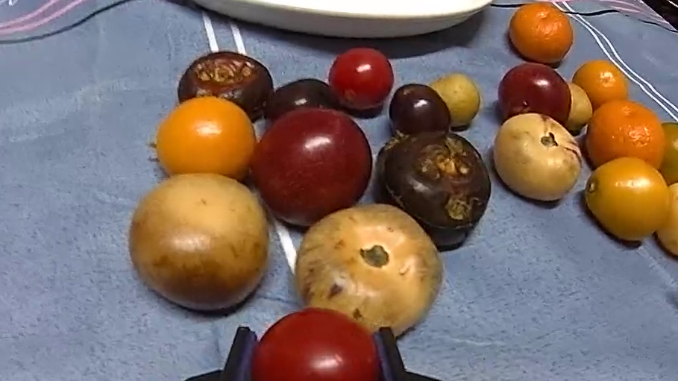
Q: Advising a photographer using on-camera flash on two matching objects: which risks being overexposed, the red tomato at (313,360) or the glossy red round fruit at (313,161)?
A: the red tomato
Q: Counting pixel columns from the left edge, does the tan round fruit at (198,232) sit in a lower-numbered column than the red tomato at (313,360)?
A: yes
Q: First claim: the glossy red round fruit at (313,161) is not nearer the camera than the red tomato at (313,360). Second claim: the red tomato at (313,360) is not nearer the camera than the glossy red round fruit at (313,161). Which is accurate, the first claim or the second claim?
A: the first claim
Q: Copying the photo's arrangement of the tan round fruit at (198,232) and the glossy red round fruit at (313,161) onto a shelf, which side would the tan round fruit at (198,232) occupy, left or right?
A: left
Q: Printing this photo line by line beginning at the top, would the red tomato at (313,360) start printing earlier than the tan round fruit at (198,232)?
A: no
